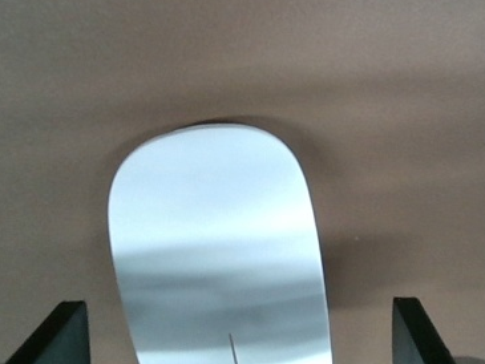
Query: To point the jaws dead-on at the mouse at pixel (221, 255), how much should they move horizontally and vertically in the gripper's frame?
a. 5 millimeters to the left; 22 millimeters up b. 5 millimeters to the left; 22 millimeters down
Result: a.
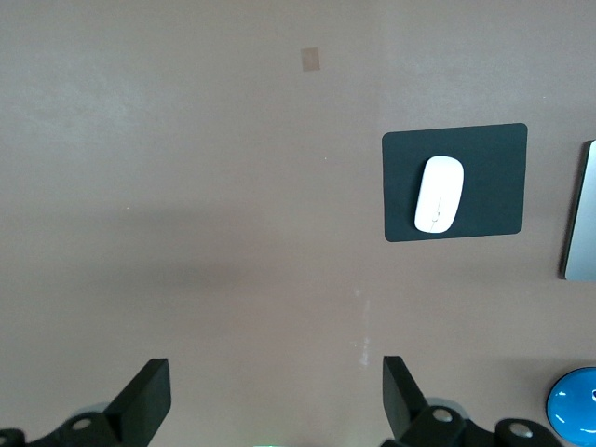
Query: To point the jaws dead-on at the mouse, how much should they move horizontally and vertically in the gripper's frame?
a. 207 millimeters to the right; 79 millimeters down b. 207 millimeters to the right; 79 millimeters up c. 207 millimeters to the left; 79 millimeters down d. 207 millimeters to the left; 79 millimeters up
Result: b.
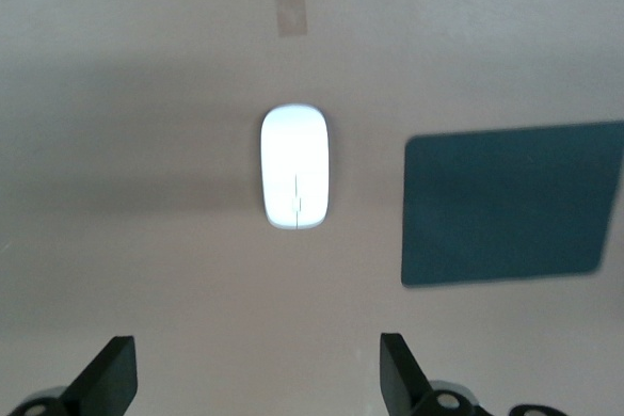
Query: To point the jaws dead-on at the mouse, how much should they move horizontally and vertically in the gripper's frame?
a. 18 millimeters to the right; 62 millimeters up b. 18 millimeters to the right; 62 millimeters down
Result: a.
